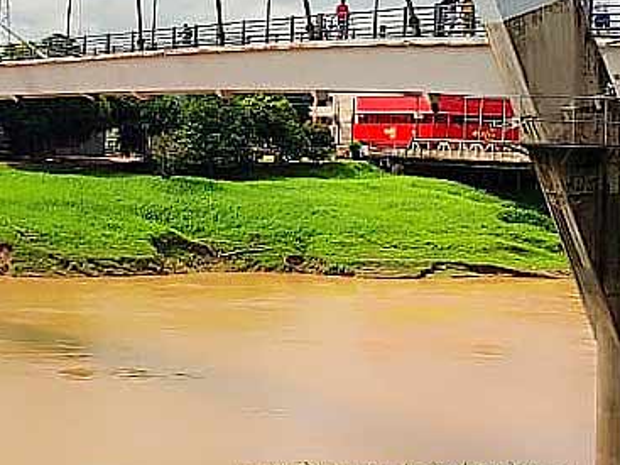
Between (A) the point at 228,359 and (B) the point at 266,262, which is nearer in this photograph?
(A) the point at 228,359

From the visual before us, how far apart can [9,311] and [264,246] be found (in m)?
14.6

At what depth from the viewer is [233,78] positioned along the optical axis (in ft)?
98.4

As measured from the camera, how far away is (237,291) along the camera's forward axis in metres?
49.8

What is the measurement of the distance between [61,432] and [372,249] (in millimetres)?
30784

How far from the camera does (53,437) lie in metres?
25.9

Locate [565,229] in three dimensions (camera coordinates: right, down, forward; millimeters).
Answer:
(2845, -49, 20310)

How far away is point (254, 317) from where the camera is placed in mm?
43797

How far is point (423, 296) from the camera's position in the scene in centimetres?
5021

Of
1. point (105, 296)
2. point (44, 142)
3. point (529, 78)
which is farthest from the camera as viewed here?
point (44, 142)

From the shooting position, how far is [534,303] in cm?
4938

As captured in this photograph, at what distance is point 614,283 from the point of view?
65.1ft

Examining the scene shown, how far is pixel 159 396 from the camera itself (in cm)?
3019

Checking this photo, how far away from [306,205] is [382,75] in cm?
3371

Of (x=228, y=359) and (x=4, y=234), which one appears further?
(x=4, y=234)

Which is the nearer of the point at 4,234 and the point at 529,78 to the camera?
the point at 529,78

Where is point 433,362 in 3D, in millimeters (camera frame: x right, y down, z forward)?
(2418, 2559, 35833)

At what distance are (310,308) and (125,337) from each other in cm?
834

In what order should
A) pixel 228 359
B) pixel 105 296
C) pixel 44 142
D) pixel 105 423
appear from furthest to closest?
pixel 44 142, pixel 105 296, pixel 228 359, pixel 105 423

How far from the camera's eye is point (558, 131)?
19.7 meters

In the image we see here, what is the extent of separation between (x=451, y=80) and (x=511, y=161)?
43851mm

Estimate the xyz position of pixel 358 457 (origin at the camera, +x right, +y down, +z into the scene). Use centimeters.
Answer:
(65, 305, 2467)

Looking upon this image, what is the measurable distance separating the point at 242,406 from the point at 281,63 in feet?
18.5
